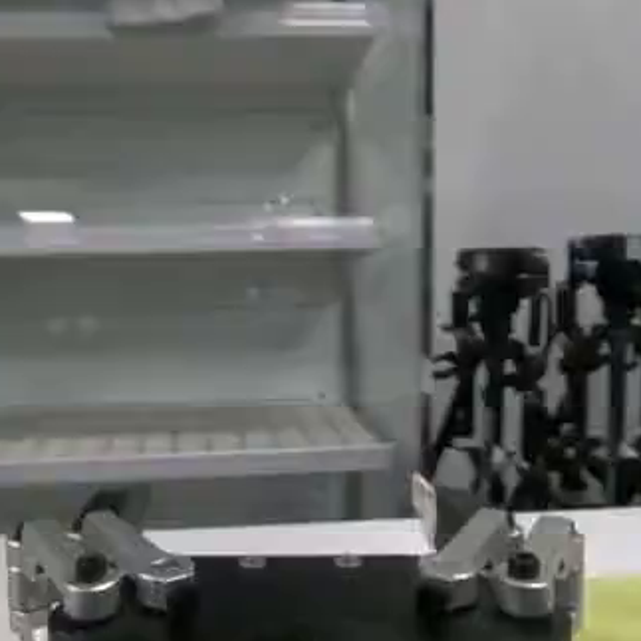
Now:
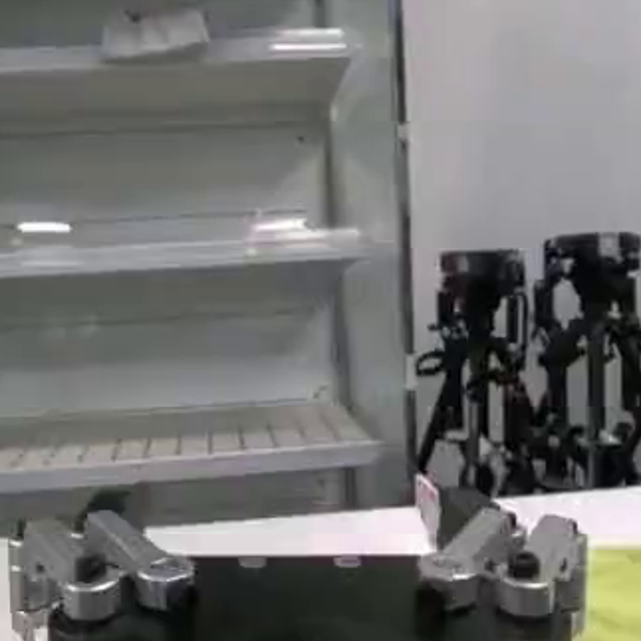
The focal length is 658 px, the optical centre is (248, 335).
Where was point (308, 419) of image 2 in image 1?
[312, 420]
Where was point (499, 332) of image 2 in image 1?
[519, 335]
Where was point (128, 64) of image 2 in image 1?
[135, 33]
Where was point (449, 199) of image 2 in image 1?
[466, 196]
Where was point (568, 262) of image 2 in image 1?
[592, 265]
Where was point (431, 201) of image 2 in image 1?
[447, 197]
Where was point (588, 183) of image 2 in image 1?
[610, 186]
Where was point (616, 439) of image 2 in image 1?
[635, 453]
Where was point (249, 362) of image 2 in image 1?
[251, 357]
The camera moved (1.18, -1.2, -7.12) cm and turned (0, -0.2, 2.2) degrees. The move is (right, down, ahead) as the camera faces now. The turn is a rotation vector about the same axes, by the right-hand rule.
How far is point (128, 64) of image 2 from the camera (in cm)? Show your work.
Same point in image 1: (135, 33)
Lens distortion: small
With the camera's turn undone = (135, 33) rotated by (0, 0.2, -2.2) degrees = (126, 38)
Shift in y = 38 - 64 = -26 px
Pixels from centre = 38 - 335 = -297 px
Depth = (focal length × move down - pixels from centre × move ahead) / shift = (658 × (-1.2) - (-297) × (-7.12)) / (-26) = (-789.6 - 2114.64) / (-26) = -2904.24 / (-26) = 111.7 cm
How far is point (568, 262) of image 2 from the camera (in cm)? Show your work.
Same point in image 1: (592, 265)
Lens distortion: small
With the camera's turn undone = (592, 265) rotated by (0, 0.2, -2.2) degrees = (592, 252)
Shift in x = 592 - 568 = 24 px
Pixels from centre = 592 - 248 = 344 px
Depth = (focal length × move right - pixels from centre × move ahead) / shift = (658 × 1.18 - 344 × (-7.12)) / 24 = (776.44 - (-2449.28)) / 24 = 3225.72 / 24 = 134.4 cm
